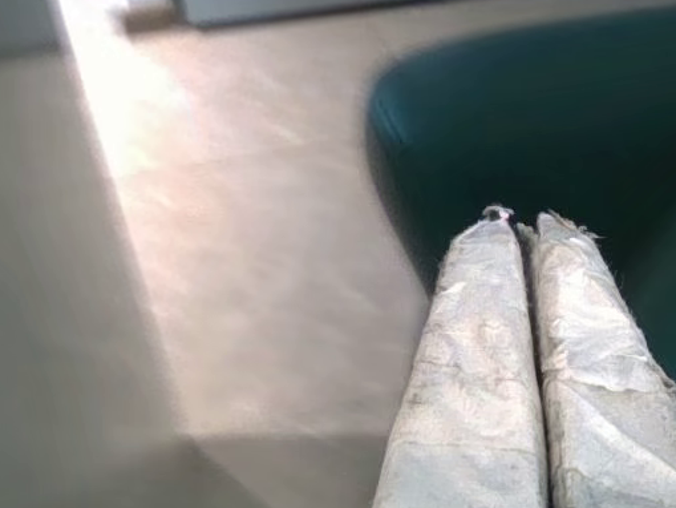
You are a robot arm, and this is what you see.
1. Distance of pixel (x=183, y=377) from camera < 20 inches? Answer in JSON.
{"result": false}
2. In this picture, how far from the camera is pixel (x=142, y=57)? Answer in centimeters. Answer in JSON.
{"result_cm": 195.9}
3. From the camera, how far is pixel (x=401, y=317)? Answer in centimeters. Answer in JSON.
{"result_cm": 127.6}
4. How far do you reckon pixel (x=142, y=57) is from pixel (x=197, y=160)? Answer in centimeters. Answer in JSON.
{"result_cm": 44.7}
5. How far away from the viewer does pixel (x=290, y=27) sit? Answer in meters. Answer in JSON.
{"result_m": 2.044}
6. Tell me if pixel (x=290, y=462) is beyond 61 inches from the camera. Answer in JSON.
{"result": false}
